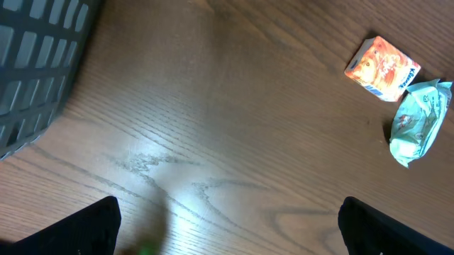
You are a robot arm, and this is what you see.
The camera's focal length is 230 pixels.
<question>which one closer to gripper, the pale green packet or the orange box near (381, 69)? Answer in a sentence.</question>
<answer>Of the pale green packet and the orange box, the one with less distance to the fingertips is the orange box.</answer>
